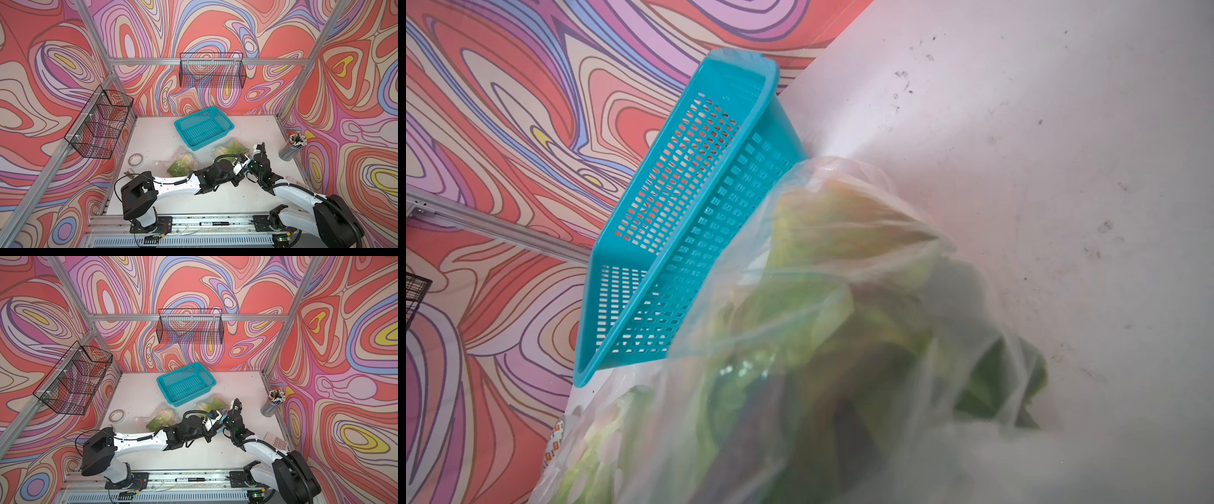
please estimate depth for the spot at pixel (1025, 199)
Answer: approx. 0.174 m
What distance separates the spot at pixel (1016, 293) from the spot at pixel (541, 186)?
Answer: approx. 0.818 m
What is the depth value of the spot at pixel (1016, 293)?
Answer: approx. 0.161 m
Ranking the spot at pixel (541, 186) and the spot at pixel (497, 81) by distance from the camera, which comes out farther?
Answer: the spot at pixel (541, 186)
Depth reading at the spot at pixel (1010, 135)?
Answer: approx. 0.193 m
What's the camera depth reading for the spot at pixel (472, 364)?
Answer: approx. 0.565 m
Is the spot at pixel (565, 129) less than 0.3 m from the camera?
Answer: nope
